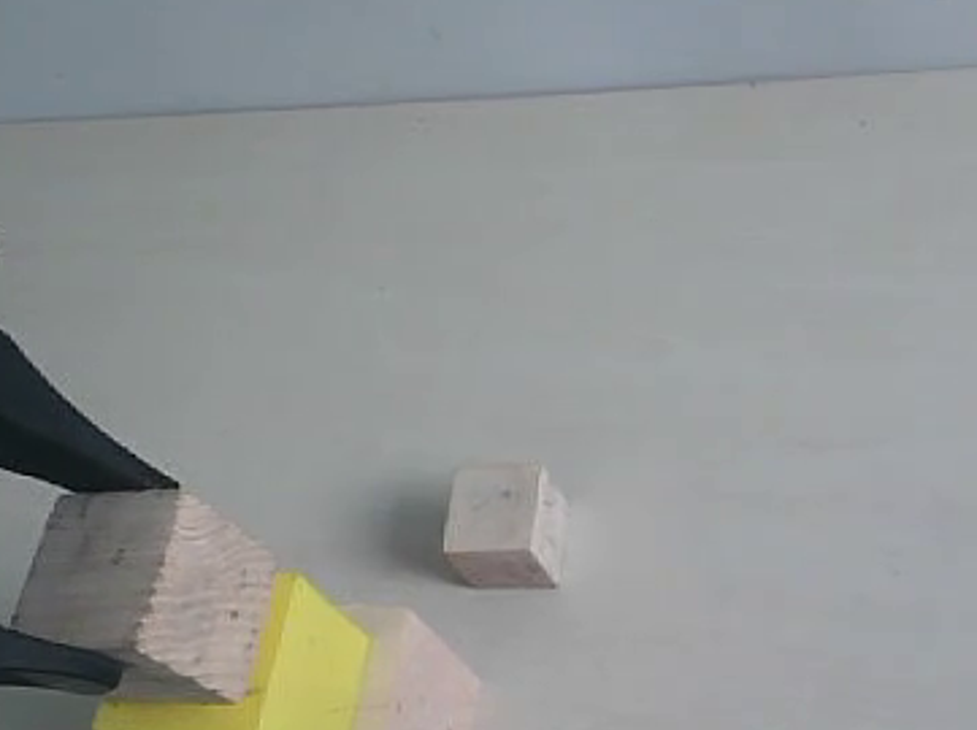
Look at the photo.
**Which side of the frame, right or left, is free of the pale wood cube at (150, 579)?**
Right

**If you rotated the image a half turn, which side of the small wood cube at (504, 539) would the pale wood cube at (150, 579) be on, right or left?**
Right

